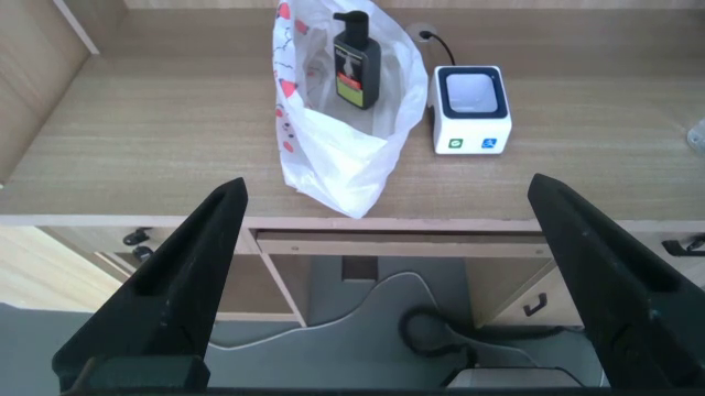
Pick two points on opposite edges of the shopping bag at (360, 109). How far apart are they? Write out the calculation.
Real size: about 20.4 cm
Edge pixels: (275, 109), (424, 109)
Size in the image = 424 - 275 = 149 px
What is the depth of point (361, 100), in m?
0.53
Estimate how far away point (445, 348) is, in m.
1.03
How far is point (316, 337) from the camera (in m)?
1.05
